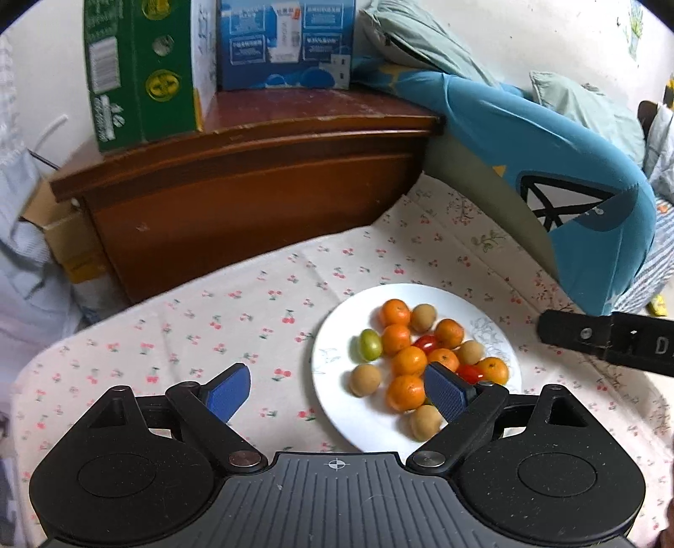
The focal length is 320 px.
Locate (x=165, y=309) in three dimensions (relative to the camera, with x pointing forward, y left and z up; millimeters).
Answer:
(315, 193, -20)

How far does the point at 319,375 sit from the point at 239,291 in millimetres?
142

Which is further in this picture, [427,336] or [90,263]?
[90,263]

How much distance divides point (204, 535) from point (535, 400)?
0.097 metres

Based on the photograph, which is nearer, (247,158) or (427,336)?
(427,336)

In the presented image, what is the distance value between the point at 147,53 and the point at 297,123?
0.591 feet

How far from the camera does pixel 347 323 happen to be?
31.2 cm

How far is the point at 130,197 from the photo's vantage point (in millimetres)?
286

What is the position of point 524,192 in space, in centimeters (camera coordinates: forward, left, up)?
(28.6, -20.2, 10.6)

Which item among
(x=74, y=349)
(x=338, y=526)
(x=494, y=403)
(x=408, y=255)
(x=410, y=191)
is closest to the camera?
(x=338, y=526)

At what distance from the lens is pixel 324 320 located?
12.87 inches

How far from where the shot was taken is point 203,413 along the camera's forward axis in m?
0.080

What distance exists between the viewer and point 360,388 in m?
0.255

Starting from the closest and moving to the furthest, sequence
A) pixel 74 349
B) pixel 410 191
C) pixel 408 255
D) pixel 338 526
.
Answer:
pixel 338 526 < pixel 74 349 < pixel 408 255 < pixel 410 191

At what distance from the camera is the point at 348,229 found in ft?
1.498

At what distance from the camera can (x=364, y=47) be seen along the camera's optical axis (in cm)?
48.5

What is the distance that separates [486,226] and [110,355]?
45.0 centimetres

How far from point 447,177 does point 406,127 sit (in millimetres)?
92

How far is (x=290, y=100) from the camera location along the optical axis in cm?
38.4

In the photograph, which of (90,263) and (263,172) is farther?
(90,263)

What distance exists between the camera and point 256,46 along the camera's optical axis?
0.411 meters

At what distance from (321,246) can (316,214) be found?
0.049 m

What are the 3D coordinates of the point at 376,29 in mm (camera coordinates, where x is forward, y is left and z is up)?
(352, -58, 397)
